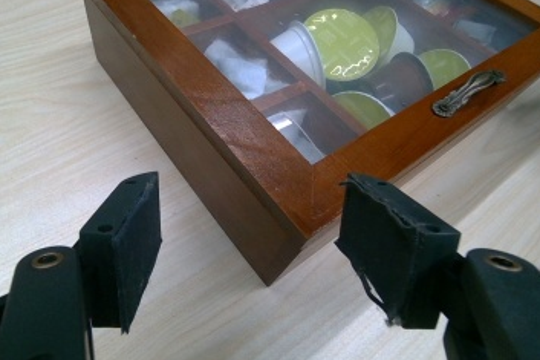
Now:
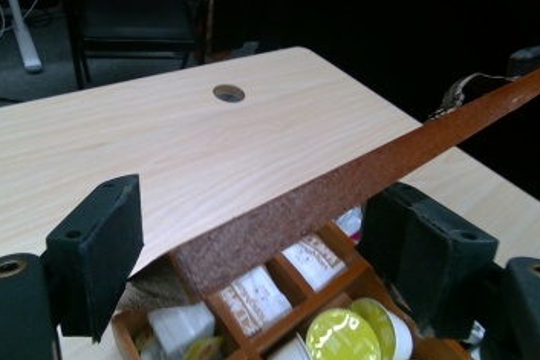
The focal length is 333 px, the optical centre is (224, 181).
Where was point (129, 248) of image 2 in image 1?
on the gripper
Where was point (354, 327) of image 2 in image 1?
[351, 23]
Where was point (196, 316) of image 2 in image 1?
[178, 0]
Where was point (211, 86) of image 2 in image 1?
out of view
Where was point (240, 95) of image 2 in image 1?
out of view
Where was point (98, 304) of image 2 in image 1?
on the gripper
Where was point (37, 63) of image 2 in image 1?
out of view
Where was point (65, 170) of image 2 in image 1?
out of view
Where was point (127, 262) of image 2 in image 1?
on the gripper
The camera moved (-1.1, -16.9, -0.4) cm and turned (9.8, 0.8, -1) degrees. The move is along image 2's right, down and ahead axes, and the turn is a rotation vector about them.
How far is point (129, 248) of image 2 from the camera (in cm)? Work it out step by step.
Same point in image 1: it moves with the camera, so can't triangulate
Estimated depth ≈ 8.7 cm
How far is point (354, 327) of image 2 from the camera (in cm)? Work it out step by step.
Same point in image 1: (351, 23)
Lens distortion: small
Without the rotation = (351, 23) rotated by (-9.8, -0.8, 1) degrees = (340, 91)
Disparity in y = 91 - 327 = -236 px
Pixels from centre = 91 - 181 = -90 px
Depth = (focal length · move down - pixels from centre · move ahead) / disparity = (333 · (-16.9) - (-90) · (-0.4)) / (-236) = (-5627.7 - 36) / (-236) = -5663.7 / (-236) = 24.0 cm
